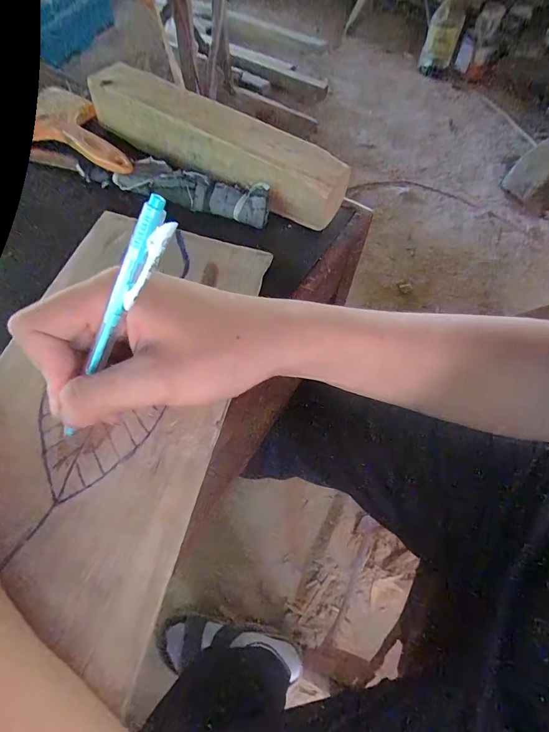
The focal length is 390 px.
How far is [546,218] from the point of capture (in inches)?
57.98

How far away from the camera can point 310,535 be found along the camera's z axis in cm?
88.3

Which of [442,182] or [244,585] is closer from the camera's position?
[244,585]

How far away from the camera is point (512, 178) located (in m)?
1.579

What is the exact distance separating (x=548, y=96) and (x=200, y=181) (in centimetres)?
210.2

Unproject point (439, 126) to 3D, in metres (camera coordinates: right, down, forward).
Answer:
(0.667, -0.971, 1.574)

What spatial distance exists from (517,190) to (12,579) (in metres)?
1.923

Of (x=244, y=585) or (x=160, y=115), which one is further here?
(x=244, y=585)

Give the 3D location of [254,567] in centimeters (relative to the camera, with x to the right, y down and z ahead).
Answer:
(-4.3, 43.3, 83.3)

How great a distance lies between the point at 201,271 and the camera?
289 millimetres

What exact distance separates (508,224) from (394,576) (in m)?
1.310

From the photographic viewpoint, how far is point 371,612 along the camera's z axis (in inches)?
31.65

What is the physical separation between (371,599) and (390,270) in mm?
967

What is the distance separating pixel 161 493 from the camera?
205 mm

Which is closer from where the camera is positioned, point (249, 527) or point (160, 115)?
point (160, 115)

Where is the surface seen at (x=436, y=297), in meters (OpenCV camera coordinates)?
(0.557, -0.236, 1.335)

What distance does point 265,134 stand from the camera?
1.051 feet

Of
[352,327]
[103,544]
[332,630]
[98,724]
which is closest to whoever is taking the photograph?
[98,724]

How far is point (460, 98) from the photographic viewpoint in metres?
1.598

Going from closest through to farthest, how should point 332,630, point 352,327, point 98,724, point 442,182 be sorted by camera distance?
point 98,724
point 352,327
point 332,630
point 442,182

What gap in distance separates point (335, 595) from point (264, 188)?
2.689 feet

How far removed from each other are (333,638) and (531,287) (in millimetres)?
1228

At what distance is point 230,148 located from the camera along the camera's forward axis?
1.029ft
